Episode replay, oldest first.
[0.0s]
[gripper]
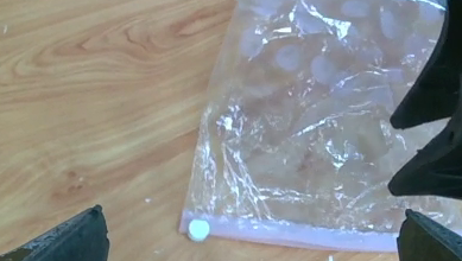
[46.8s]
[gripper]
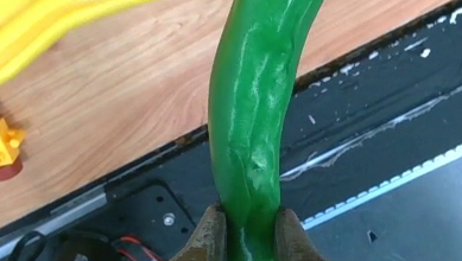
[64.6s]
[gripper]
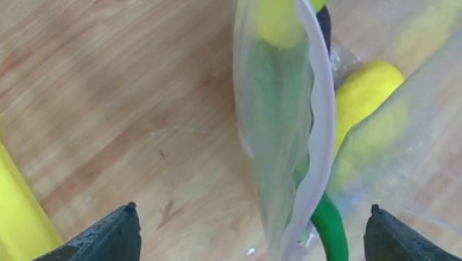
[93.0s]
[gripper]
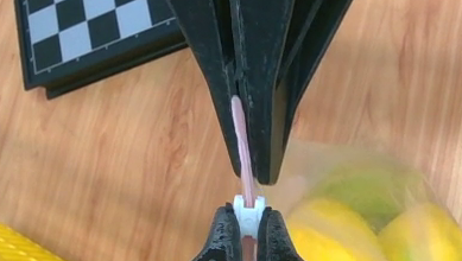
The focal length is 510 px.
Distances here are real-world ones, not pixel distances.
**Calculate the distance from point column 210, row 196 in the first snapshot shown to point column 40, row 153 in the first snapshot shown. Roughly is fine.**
Straight line: 5 inches.

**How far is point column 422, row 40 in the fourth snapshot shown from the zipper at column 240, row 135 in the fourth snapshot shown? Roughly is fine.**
It's about 14 inches.

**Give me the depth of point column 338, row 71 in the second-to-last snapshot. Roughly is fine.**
The camera is 17 inches from point column 338, row 71 in the second-to-last snapshot.

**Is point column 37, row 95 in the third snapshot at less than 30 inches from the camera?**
yes

